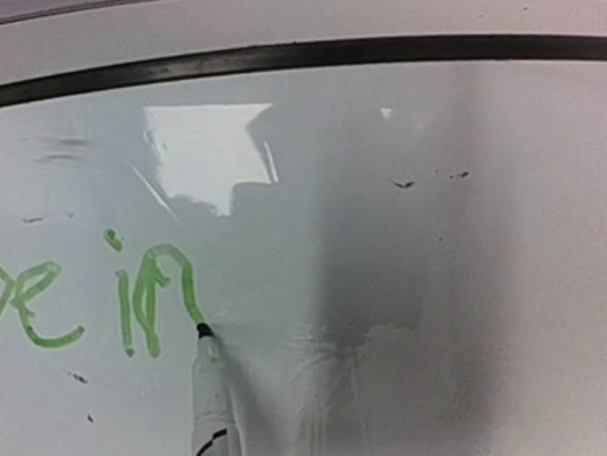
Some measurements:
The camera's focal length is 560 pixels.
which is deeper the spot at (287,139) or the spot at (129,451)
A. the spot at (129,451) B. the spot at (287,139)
A.
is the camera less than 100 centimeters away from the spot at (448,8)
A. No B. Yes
B.
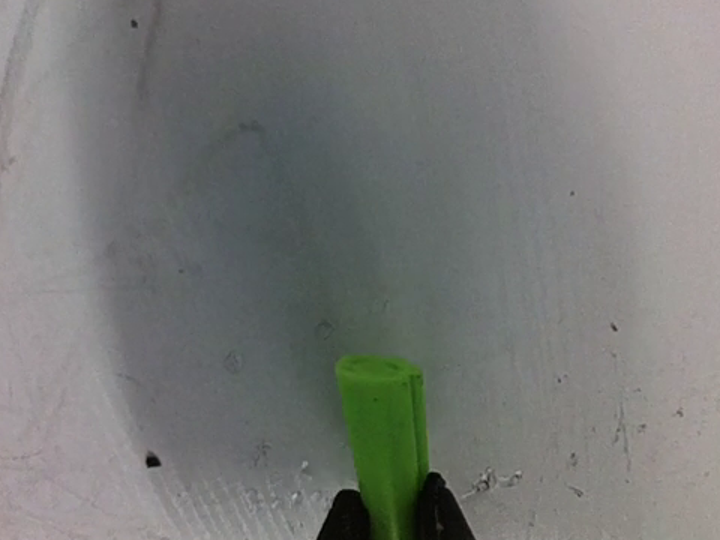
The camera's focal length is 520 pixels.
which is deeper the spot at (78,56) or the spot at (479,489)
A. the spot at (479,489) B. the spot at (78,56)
A.
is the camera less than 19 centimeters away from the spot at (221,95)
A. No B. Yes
B.
